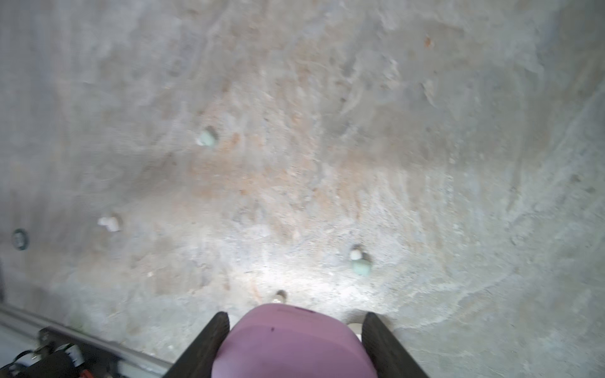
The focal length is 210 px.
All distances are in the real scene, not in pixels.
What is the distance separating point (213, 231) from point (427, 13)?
32.1cm

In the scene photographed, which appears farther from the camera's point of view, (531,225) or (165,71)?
(165,71)

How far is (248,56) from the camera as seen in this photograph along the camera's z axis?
0.252 metres

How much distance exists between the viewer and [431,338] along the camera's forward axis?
0.221 metres

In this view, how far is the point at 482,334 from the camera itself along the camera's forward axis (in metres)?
0.208

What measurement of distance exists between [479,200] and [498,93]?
90mm

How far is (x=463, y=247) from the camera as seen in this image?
0.674ft

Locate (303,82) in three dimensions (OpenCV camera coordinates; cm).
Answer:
(1.4, -12.7, 23.6)

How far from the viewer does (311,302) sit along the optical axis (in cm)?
25.7

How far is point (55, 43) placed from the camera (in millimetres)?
344

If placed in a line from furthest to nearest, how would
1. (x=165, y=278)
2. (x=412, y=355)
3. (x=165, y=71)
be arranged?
(x=165, y=278) → (x=165, y=71) → (x=412, y=355)

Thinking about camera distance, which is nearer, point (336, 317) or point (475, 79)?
point (475, 79)

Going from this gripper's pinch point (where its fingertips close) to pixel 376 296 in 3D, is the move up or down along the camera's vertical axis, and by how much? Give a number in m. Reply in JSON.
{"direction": "down", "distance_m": 0.045}

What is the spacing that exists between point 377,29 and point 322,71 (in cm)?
6.2

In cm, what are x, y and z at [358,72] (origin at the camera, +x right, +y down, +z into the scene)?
(6.9, -12.7, 21.9)

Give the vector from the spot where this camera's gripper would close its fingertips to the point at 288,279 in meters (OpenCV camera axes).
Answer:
(-0.003, 0.036, 0.169)

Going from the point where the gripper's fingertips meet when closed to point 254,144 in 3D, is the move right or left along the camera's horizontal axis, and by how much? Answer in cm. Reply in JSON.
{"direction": "left", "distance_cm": 4.4}

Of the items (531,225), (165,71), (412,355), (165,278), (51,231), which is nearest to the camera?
(531,225)

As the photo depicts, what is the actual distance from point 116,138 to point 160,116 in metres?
0.091

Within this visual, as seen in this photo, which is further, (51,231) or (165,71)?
(51,231)

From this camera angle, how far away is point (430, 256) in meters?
0.215

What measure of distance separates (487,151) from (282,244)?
222 mm

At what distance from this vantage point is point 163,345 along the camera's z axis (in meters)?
0.336

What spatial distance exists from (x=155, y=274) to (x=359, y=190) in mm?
320

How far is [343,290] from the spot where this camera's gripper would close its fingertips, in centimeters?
16.7

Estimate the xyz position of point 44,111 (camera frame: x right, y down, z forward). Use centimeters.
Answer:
(-42.7, -15.3, 36.7)

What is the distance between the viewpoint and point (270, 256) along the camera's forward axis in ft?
0.876
